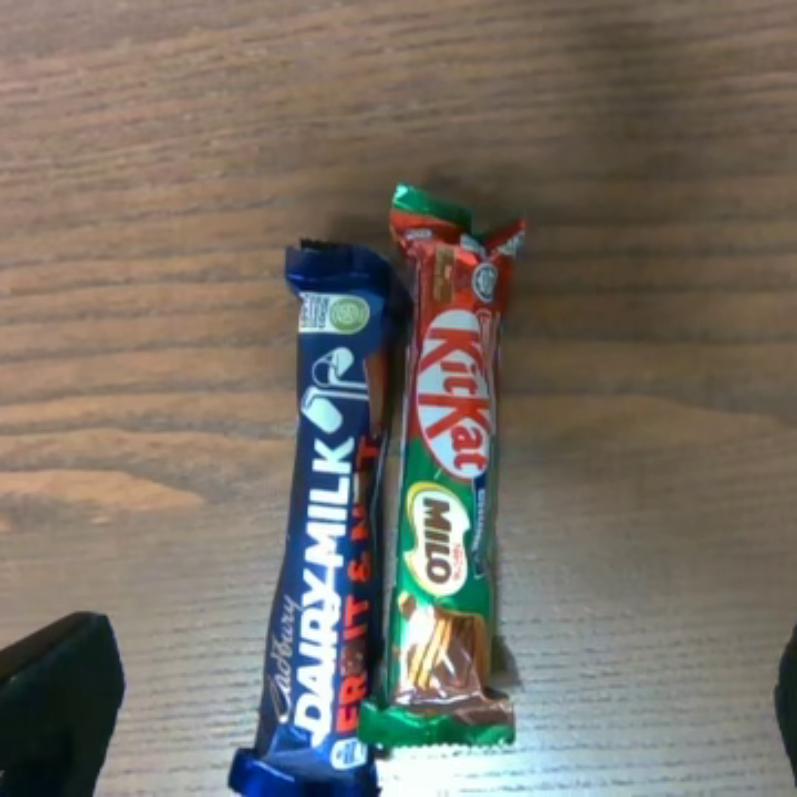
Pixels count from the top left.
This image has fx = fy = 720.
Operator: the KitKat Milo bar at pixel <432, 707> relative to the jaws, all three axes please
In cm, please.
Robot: Left by 0.1 cm; down by 7.0 cm; forward by 5.2 cm.
